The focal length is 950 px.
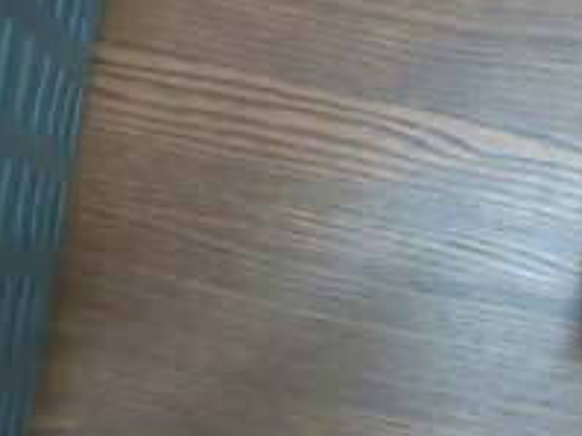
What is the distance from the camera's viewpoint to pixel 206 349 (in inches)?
16.97

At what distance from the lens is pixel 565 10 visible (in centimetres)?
42.5

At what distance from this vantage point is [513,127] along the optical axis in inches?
16.71

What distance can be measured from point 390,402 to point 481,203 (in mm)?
98

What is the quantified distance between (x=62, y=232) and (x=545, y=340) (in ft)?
0.710

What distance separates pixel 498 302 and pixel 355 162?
0.090 m

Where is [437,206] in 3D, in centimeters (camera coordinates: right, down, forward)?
(6.7, -0.5, 42.6)

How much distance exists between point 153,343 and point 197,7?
0.150 meters

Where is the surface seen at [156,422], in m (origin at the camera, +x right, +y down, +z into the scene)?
(-0.056, 0.089, 0.431)

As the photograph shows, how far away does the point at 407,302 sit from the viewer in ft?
1.393

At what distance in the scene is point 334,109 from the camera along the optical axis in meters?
0.432

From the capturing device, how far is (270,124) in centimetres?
43.4

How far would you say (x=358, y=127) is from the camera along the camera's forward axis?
0.430 meters

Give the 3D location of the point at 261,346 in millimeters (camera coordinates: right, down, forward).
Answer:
(-11, 56, 429)

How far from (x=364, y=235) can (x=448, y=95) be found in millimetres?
75

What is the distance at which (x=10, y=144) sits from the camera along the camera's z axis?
0.311m

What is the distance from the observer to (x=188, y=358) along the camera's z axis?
1.416ft
